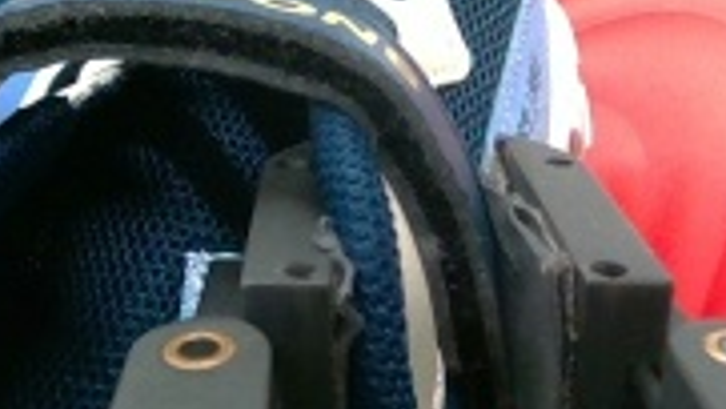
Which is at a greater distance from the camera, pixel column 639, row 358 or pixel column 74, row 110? pixel column 74, row 110
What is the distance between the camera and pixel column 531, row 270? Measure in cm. approximately 8.6 cm
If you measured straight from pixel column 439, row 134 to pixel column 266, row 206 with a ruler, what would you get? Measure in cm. approximately 1.9 cm
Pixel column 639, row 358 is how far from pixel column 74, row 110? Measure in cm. approximately 7.4 cm
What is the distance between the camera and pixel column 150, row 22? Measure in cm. approximately 8.8 cm
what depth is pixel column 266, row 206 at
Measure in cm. approximately 9.2 cm
